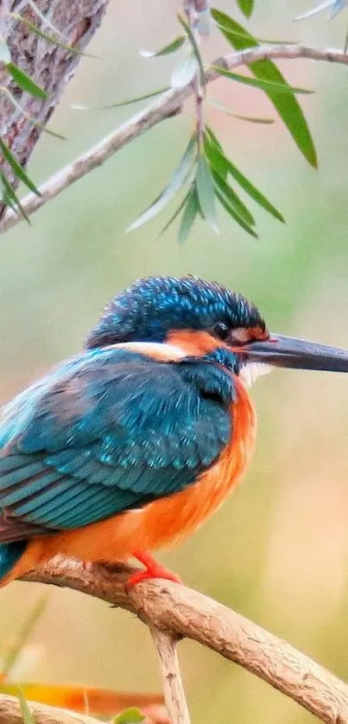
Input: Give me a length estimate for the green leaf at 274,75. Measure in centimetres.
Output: About 4.1 cm
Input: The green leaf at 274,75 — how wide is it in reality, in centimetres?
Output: About 0.5 cm
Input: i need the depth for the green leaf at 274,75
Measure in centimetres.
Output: About 36.0 cm
